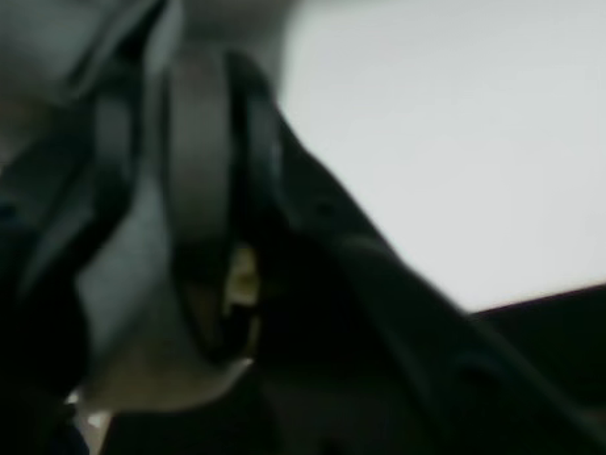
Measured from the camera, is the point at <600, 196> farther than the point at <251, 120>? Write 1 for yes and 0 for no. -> 1
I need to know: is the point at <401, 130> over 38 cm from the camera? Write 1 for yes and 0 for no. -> 0
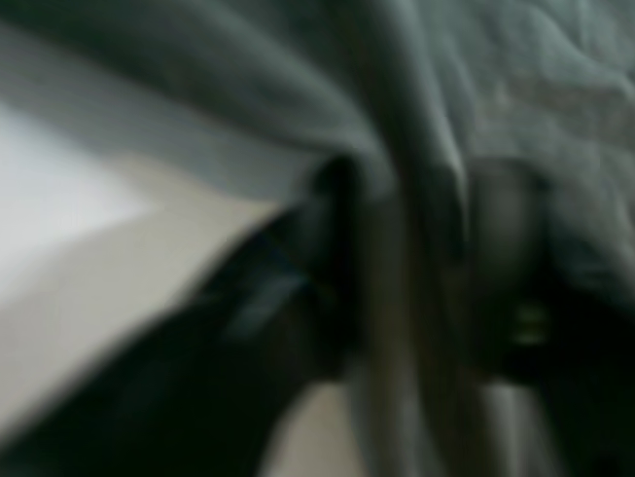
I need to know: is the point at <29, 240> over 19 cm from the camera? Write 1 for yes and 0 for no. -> 0
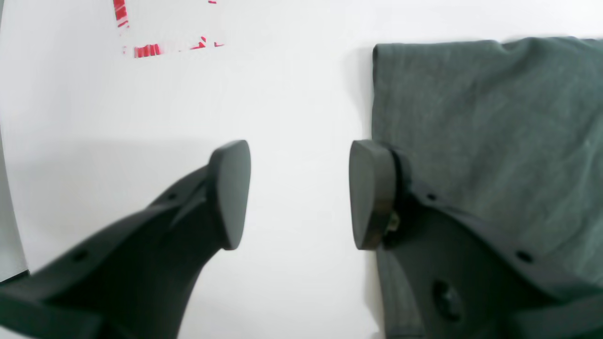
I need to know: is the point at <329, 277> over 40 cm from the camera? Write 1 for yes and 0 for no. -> 0
